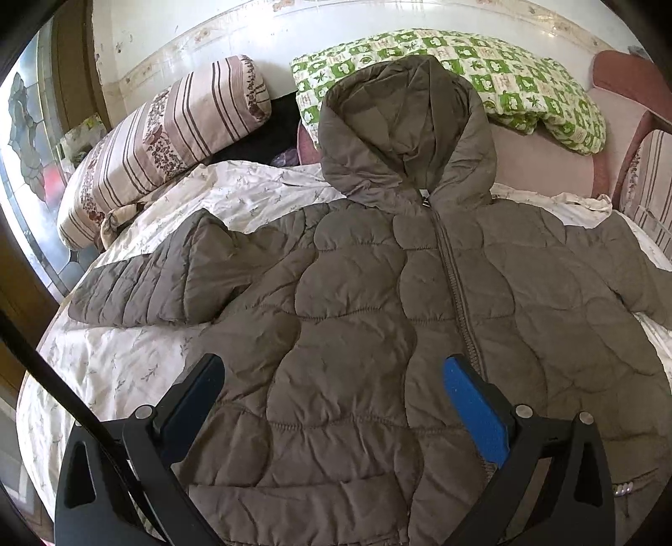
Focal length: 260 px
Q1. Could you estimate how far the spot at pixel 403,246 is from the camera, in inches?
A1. 11 in

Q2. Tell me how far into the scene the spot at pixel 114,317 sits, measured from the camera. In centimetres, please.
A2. 26 cm

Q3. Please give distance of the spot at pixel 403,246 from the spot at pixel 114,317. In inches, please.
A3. 16 in

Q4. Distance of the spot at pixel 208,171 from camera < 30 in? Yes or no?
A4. Yes

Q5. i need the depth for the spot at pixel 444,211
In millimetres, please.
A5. 335 mm

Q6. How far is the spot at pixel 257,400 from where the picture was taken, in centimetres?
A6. 16 cm

